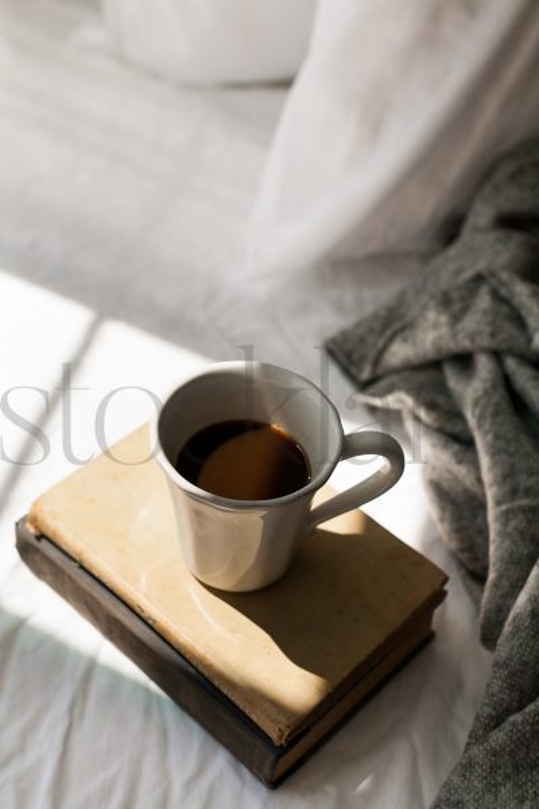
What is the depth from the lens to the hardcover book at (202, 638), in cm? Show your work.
Opposite edges: (99, 455), (366, 701)
Physical span across the line of sight ≈ 19.8 cm
Span in pixels = √((366 − 99)² + (701 − 455)²) = 363 px
Focal length ≈ 990 px
Depth = focal length × physical span / span in pixels = 990 × 19.8 / 363 = 54.0 cm
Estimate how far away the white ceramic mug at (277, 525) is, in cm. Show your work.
Opposite edges: (158, 462), (405, 462)
Physical span across the line of sight ≈ 12.8 cm
Span in pixels = 405 − 158 = 247 px
Depth = focal length × physical span / span in pixels = 990 × 12.8 / 247 = 51.3 cm
